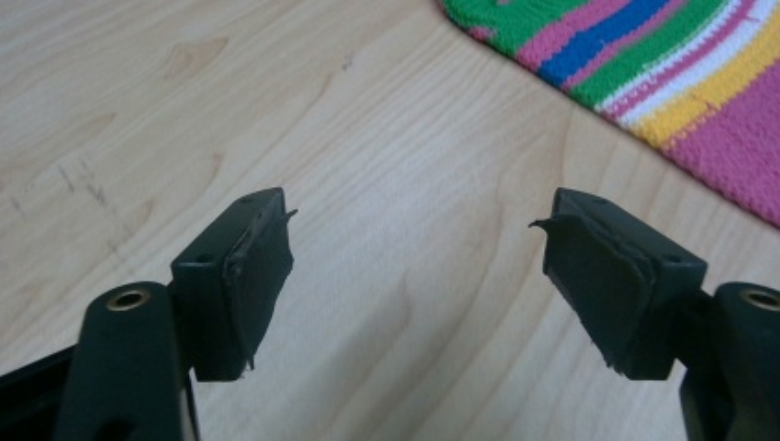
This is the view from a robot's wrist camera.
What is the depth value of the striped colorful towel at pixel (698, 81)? 7.0 inches
